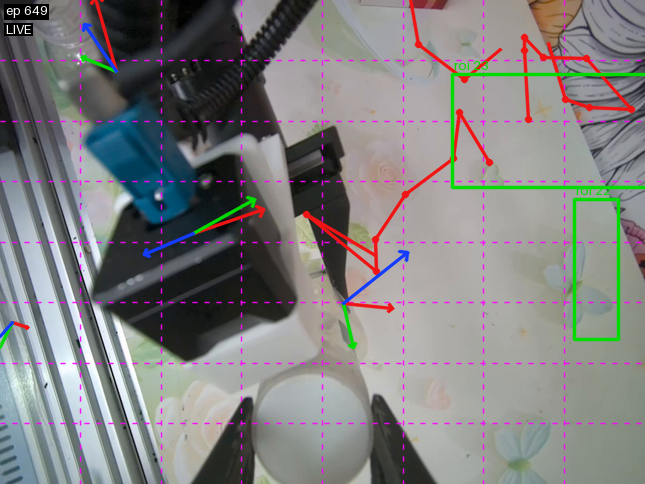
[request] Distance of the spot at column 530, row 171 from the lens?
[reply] ~42.5 cm.
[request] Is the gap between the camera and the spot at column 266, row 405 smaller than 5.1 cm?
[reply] Nope.
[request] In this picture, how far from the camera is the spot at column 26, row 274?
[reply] ~30.5 cm.
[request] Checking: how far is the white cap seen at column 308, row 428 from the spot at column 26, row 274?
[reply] ~41.5 cm.
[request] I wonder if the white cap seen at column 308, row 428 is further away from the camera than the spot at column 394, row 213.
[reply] Nope.
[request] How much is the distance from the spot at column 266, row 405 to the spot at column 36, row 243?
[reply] ~40.3 cm.
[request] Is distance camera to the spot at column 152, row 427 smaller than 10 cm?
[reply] Nope.
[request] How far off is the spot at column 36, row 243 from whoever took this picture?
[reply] ~31.0 cm.
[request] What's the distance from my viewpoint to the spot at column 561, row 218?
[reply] ~42.1 cm.
